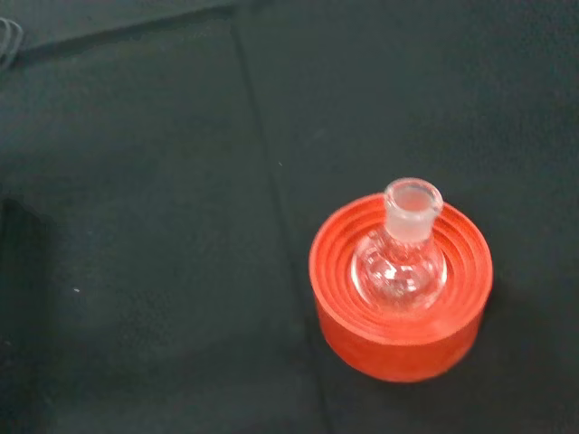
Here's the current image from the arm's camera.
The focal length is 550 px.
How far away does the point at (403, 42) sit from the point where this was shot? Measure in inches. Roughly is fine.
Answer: 19 inches.
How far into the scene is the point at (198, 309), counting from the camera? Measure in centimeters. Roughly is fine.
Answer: Roughly 34 centimeters from the viewpoint.
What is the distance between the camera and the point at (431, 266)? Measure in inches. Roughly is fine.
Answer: That's 11 inches.
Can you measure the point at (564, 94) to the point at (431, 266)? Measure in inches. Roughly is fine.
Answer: About 9 inches, straight-line.
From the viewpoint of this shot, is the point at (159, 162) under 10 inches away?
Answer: No
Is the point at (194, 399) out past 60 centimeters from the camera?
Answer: No
